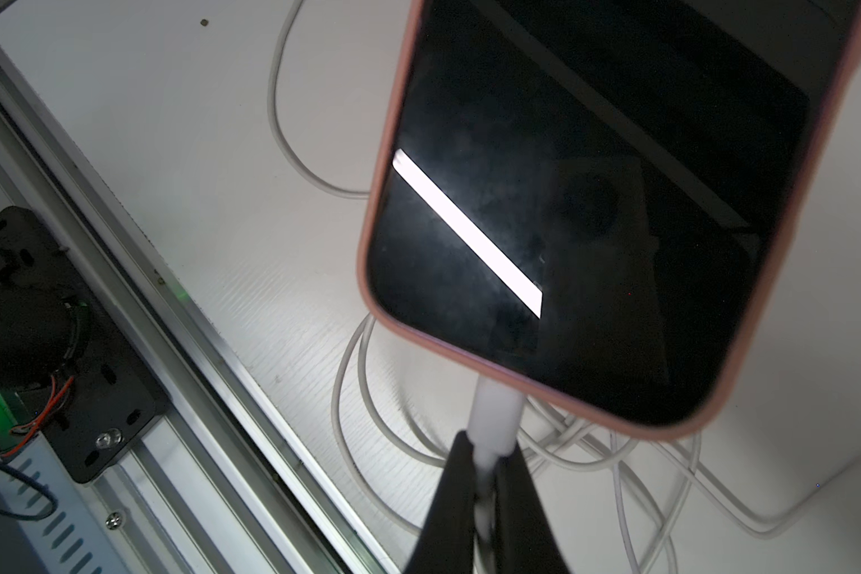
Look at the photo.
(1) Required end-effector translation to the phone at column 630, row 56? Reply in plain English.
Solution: Go 2.6 cm right, 8.5 cm up and 1.4 cm forward.
